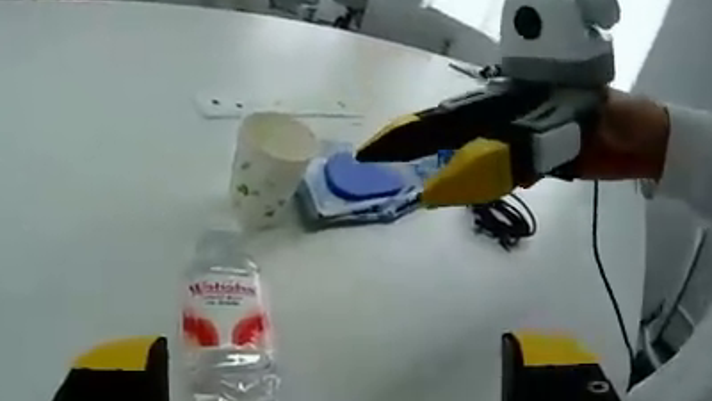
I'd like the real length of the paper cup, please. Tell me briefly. Tip to tip, the paper cup measures about 104 mm.
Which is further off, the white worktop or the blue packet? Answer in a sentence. Out of the white worktop and the blue packet, the one further from the camera is the blue packet.
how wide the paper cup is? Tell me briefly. Width-wise, the paper cup comes in at 57 mm.
